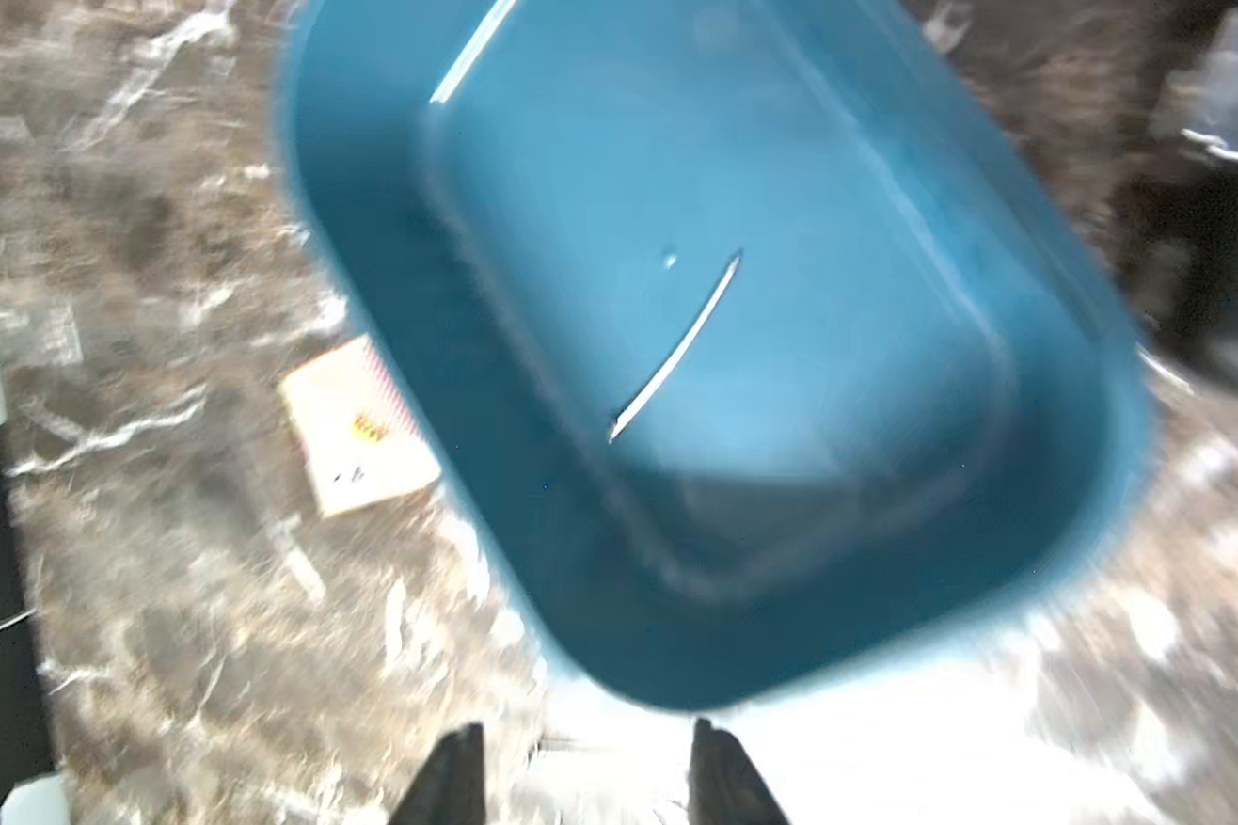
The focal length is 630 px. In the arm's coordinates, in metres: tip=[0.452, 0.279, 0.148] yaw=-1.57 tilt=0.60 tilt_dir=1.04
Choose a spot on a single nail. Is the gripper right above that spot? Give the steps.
Single nail: at (657, 382)
Going straight down, the gripper lands at: (795, 490)
Offset right in the image ≈ -0.050 m
Offset up in the image ≈ 0.030 m
Image right, in the arm's axes = (cos(yaw), sin(yaw)) = (cos(-1.57), sin(-1.57)) = (0.001, -1.000)
Image up, in the arm's axes = (-sin(yaw), cos(yaw)) = (1.000, 0.001)
Move = offset right × image right + offset up × image up = -0.050 × (0.001, -1.000) + 0.030 × (1.000, 0.001) = (0.030, 0.050) m
Goal = tip + move = (0.452, 0.279) + (0.030, 0.050) = (0.482, 0.329) m
Length of the move = √(0.030² + 0.050²) = 0.058 m
Lined up (within 0.02 m)? 0.058 ≥ 0.02, so no
